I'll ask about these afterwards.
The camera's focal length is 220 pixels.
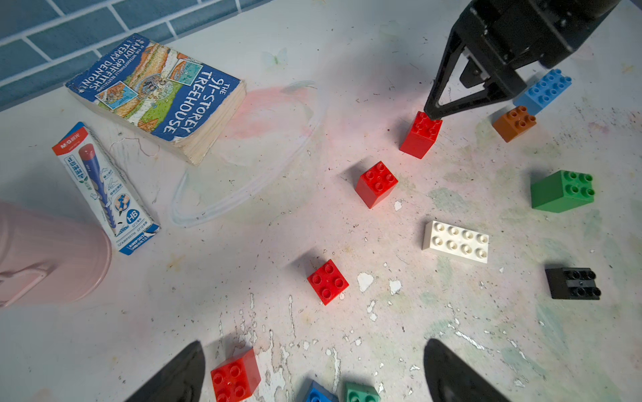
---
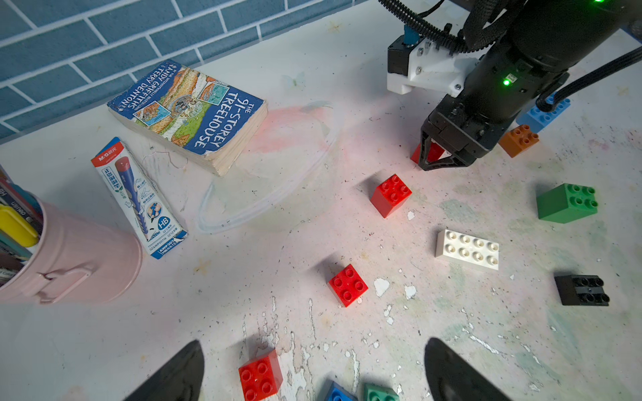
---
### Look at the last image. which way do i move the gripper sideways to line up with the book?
left

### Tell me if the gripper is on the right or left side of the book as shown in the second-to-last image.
right

